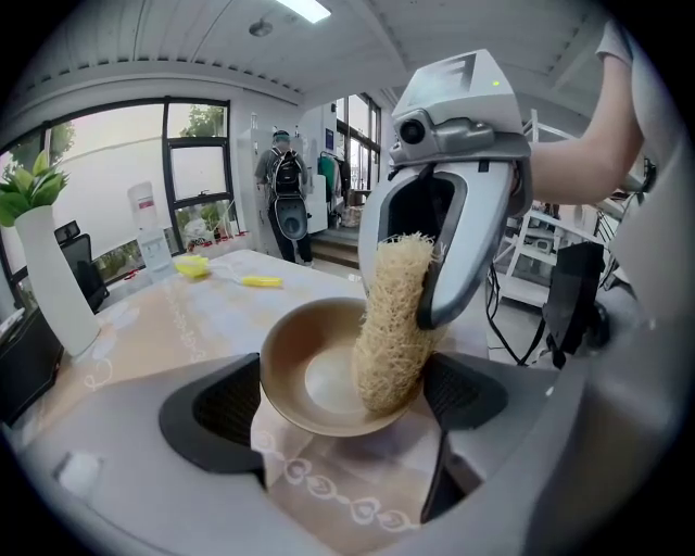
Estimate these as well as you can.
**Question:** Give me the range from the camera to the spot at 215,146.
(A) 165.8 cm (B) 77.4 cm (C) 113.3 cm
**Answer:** (A)

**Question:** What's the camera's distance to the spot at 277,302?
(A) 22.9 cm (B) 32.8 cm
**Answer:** (A)

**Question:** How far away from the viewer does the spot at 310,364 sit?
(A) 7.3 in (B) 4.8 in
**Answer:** (B)

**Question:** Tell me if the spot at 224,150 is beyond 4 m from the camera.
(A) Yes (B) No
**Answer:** (B)

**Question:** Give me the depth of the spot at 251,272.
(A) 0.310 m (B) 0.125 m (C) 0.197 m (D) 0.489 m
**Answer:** (A)

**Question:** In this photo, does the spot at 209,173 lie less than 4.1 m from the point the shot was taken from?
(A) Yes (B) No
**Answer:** (A)

